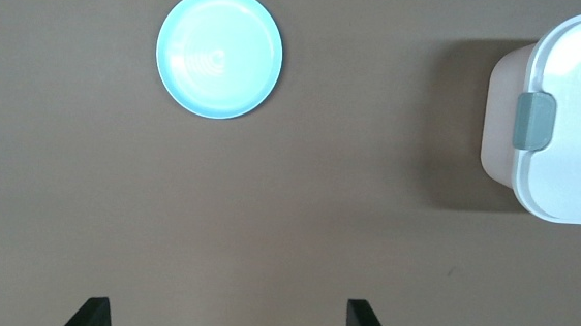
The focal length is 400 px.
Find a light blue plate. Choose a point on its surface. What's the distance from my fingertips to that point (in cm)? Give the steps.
Where the fingertips would meet: at (228, 321), depth: about 16.4 cm
Light blue plate: at (219, 47), depth: about 59.7 cm
Forward = object depth - fingertip depth = 59.7 - 16.4 = 43.3 cm
Right of the fingertips: about -4.0 cm
Down from the fingertips: about -24.5 cm
Straight-line distance = sqrt(forward^2 + right^2 + down^2) = sqrt(43.3^2 + (-4.0)^2 + (-24.5)^2) = 49.9 cm
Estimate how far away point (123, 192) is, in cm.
65.1
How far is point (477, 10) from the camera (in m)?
0.576
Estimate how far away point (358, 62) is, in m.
0.597
